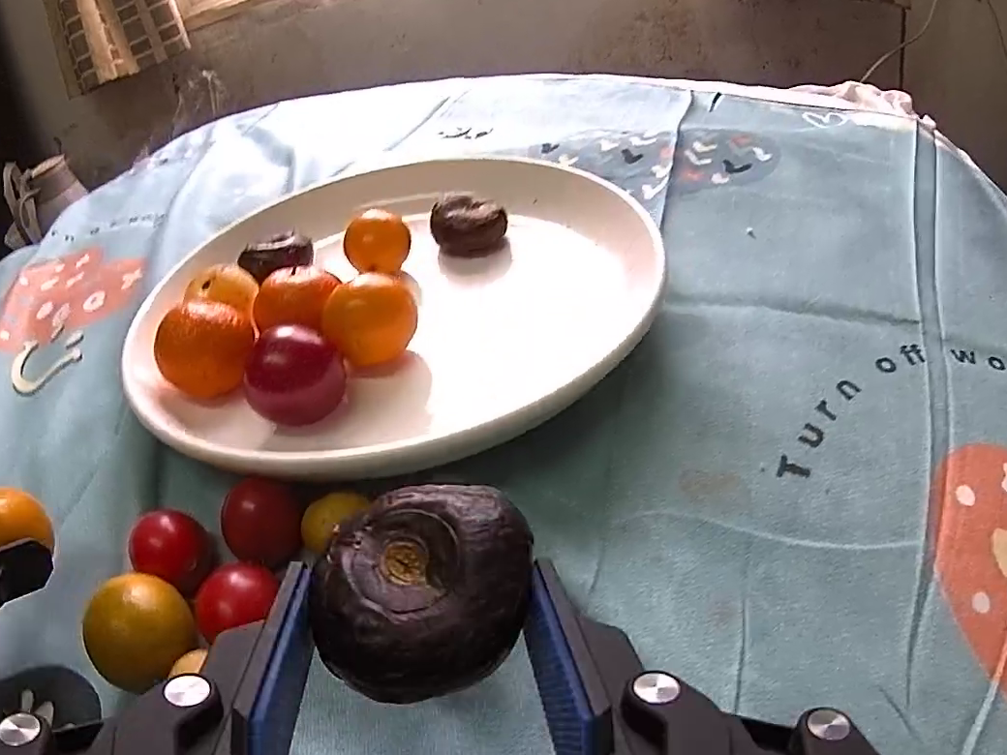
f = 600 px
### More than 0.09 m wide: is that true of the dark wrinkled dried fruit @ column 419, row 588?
No.

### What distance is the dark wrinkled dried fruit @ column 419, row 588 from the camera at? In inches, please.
Around 4.2 in.

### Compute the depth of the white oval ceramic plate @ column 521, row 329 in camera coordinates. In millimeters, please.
Around 255 mm.

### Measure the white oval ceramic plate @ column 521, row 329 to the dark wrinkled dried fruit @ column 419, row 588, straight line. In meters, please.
Around 0.171 m.

